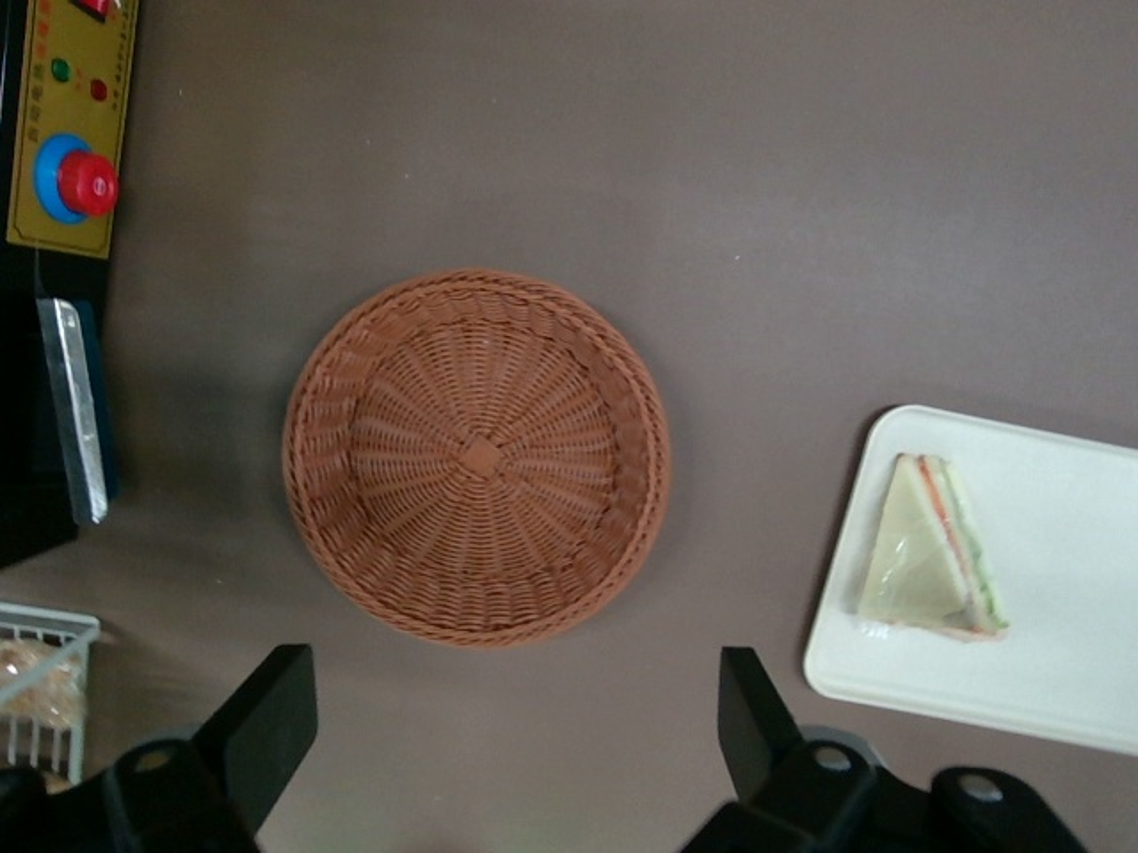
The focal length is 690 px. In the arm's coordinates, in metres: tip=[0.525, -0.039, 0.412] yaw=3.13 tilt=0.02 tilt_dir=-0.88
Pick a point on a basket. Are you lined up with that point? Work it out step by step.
Basket: pixel (480, 461)
Going straight down, the gripper lands at: (561, 425)
Gap right in the image ≈ -0.066 m
Gap up in the image ≈ -0.030 m
Image right, in the arm's axes = (cos(yaw), sin(yaw)) = (cos(3.13), sin(3.13)) = (-1.000, 0.012)
Image up, in the arm's axes = (-sin(yaw), cos(yaw)) = (-0.012, -1.000)
Move = gap right × image right + gap up × image up = -0.066 × (-1.000, 0.012) + (-0.030) × (-0.012, -1.000) = (0.066, 0.029) m
New position = tip + move = (0.525, -0.039) + (0.066, 0.029) = (0.591, -0.010) m
Length of the move = √(0.066² + 0.029²) = 0.072 m
Lined up (within 0.02 m)? 0.072 ≥ 0.02, so no
